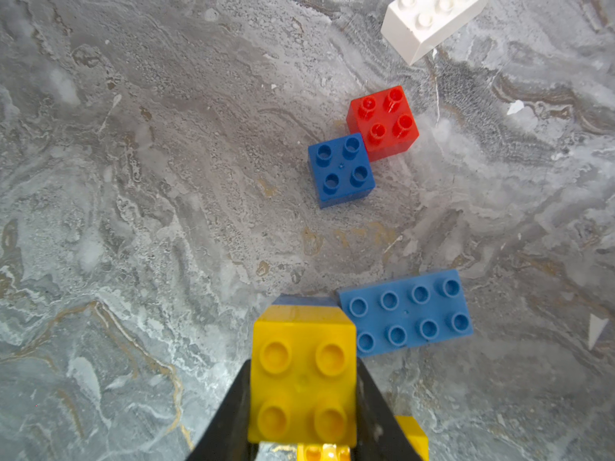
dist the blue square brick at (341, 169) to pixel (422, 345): 11 centimetres.
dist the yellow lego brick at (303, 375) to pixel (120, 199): 16 centimetres.
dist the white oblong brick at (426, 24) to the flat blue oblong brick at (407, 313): 16 centimetres.
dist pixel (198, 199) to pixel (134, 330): 8 centimetres.
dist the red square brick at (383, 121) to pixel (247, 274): 12 centimetres.
